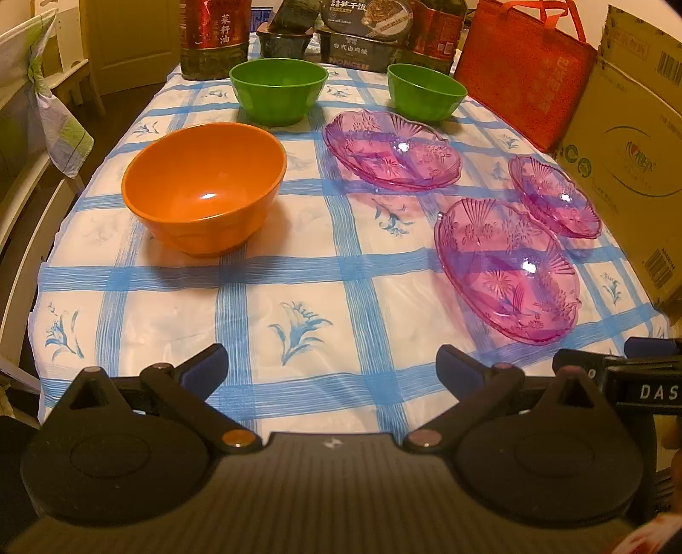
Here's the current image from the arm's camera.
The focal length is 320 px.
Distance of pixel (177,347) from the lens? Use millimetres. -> About 221 mm.
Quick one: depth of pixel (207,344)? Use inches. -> About 8.9 in from the camera.
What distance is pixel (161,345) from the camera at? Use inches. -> Roughly 8.6 in.
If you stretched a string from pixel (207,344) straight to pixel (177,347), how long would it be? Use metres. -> About 0.025 m apart.
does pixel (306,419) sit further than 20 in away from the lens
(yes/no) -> No.
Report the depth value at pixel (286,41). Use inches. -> Roughly 22.0 in.
